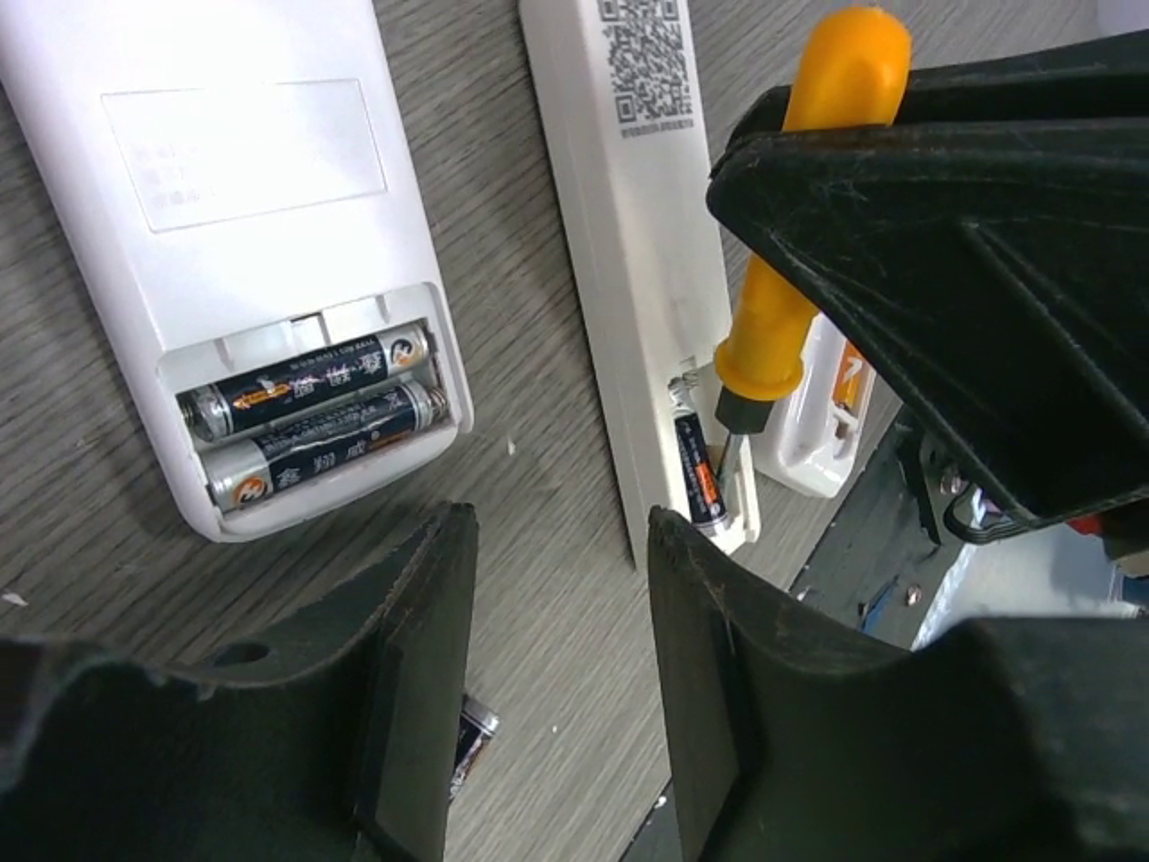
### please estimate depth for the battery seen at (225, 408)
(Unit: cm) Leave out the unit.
11.0

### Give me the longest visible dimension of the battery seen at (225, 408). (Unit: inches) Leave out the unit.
1.7

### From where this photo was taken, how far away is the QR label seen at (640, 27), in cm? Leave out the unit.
15.2

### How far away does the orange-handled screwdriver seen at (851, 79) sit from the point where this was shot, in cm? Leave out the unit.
9.9

